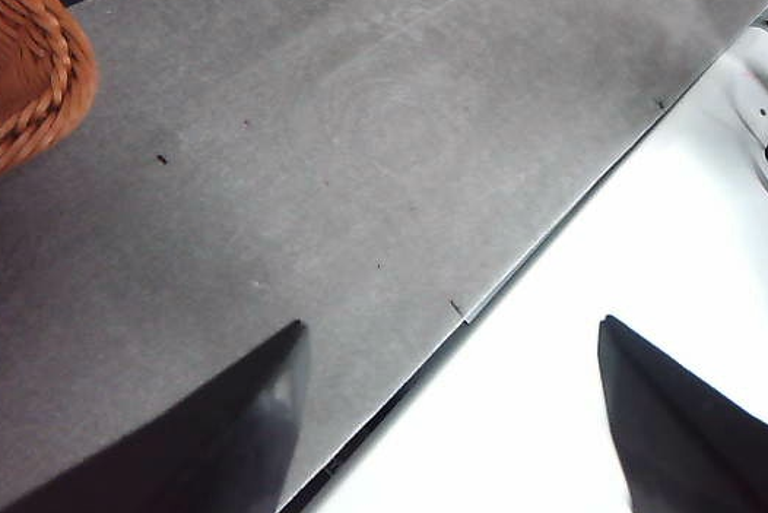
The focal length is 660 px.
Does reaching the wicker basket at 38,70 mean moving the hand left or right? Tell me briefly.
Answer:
Compared with the jaws, the wicker basket at 38,70 is off to the left.
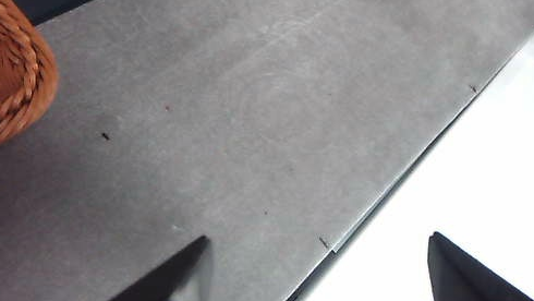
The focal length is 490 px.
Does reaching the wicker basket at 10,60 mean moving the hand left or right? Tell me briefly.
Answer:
Compared with the jaws, the wicker basket at 10,60 is off to the left.
